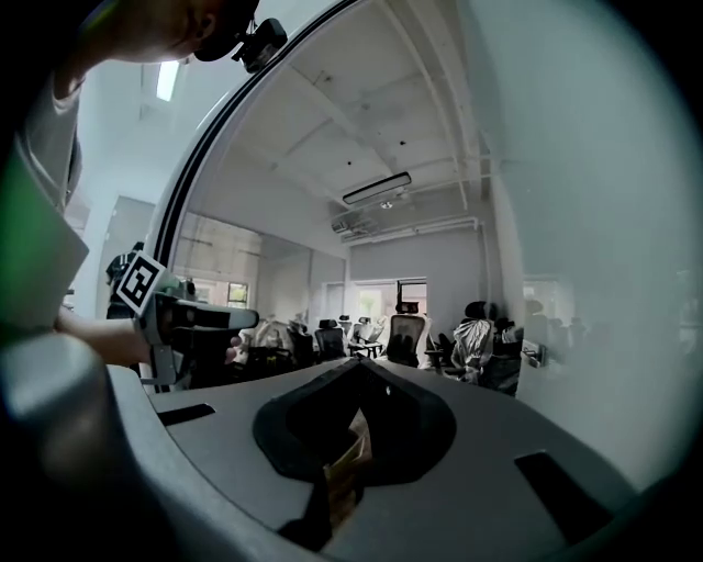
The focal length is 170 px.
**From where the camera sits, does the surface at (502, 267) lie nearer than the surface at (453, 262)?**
Yep

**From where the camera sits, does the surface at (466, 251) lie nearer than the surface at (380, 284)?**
Yep

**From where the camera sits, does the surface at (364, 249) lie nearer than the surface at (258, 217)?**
Nope

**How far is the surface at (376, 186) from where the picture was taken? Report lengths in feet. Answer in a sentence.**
In this image, the depth of the surface at (376, 186) is roughly 7.5 feet.

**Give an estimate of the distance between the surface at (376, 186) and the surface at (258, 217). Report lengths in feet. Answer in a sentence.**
In the real scene, the surface at (376, 186) and the surface at (258, 217) are separated by 7.1 feet, point to point.

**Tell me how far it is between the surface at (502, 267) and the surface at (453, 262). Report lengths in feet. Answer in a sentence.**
Measured point to point, the surface at (502, 267) and the surface at (453, 262) are 3.2 feet apart.

